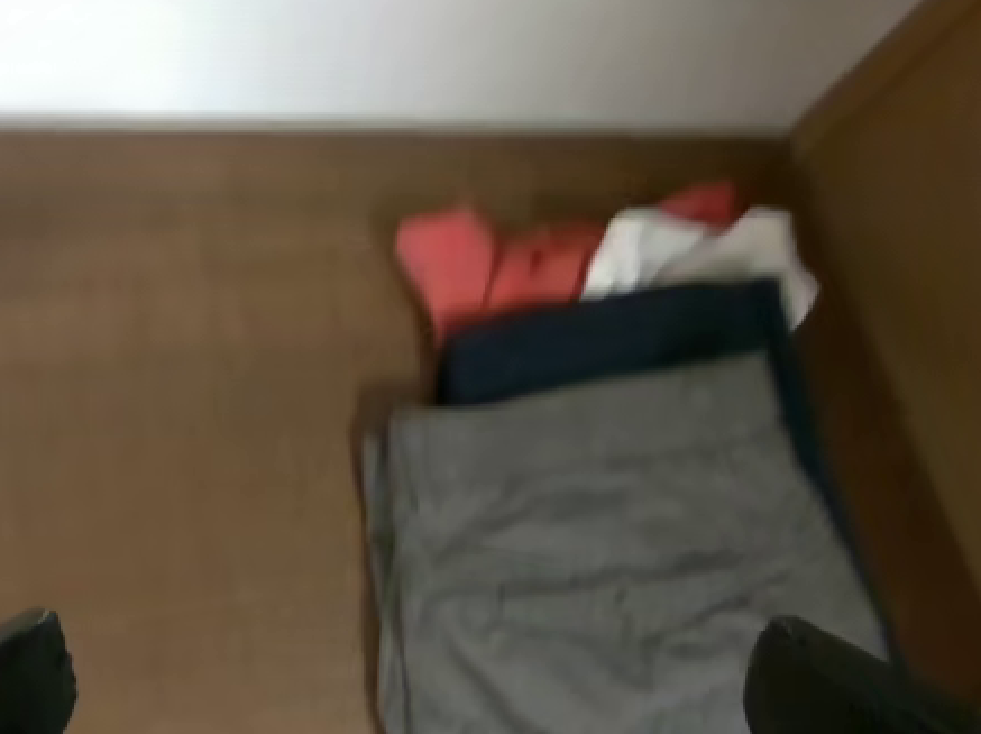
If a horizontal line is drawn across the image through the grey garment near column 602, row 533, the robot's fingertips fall below it.
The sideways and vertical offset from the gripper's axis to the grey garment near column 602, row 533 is 9 centimeters to the right and 15 centimeters down.
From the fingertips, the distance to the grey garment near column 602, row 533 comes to 29 centimeters.
